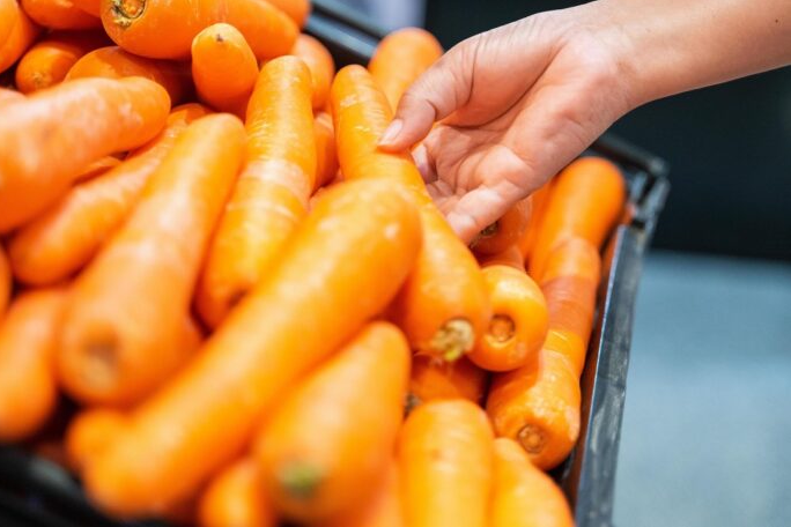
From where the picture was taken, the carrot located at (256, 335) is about 53 cm away.
